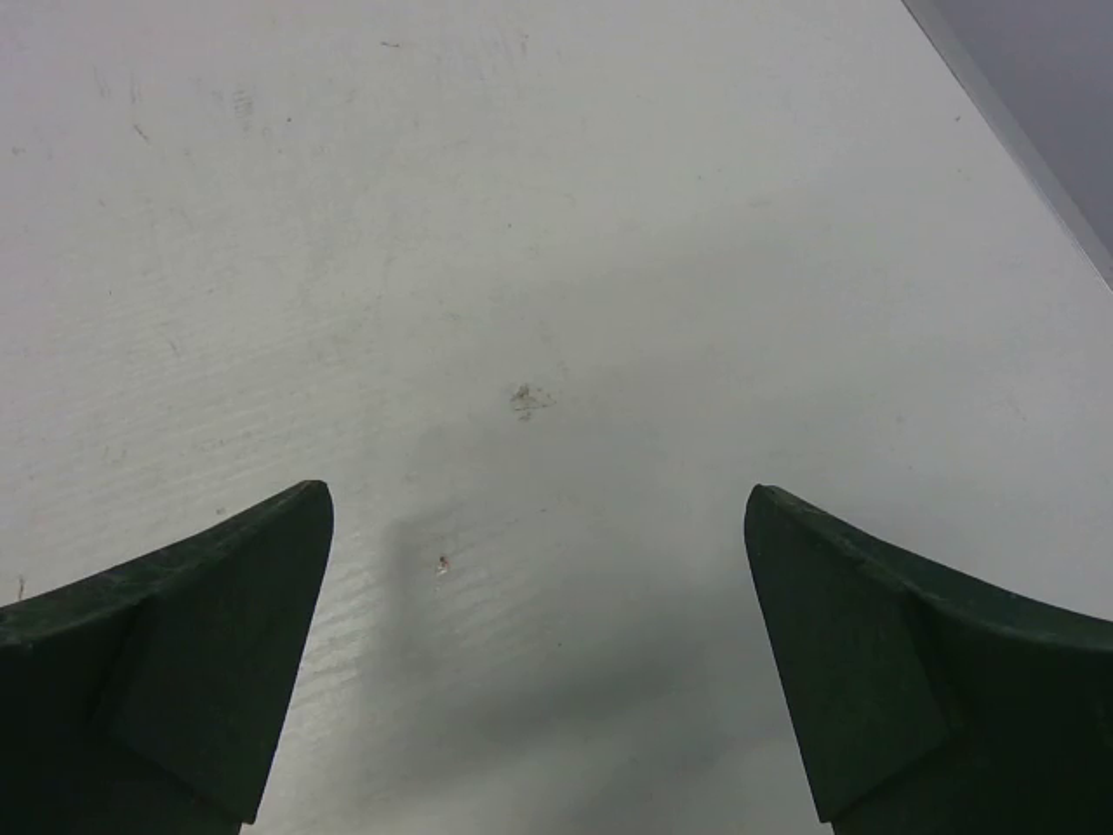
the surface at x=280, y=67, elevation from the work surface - 0.000 m
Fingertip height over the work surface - 0.039 m
